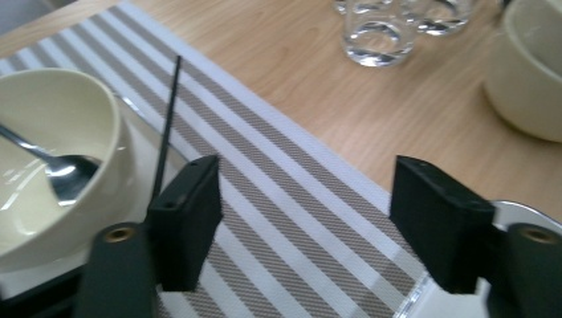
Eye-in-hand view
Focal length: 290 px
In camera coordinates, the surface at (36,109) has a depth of 18 centimeters.
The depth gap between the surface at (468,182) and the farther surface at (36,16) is 127 centimeters.
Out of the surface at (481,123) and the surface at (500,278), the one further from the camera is the surface at (481,123).
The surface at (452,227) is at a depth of 7 centimeters.
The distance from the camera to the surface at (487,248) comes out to 7 centimeters.
